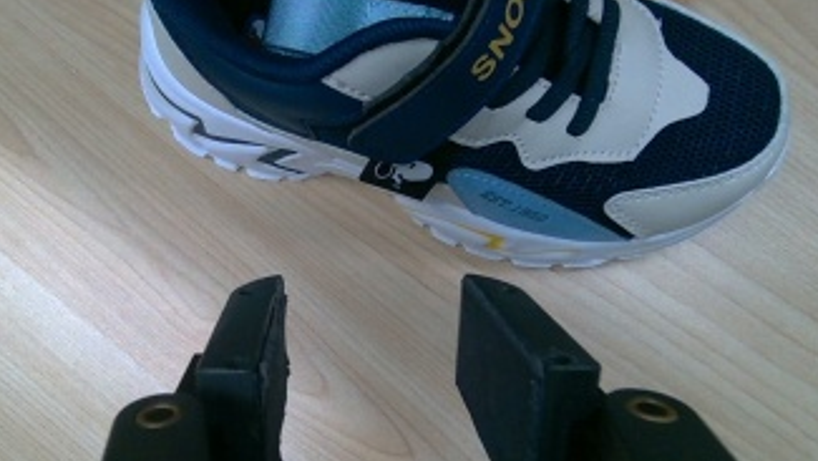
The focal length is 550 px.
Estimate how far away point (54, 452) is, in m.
0.215
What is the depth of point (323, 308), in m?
0.214
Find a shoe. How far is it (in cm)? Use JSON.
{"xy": [562, 117], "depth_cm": 15.7}
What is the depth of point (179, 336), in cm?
21.6
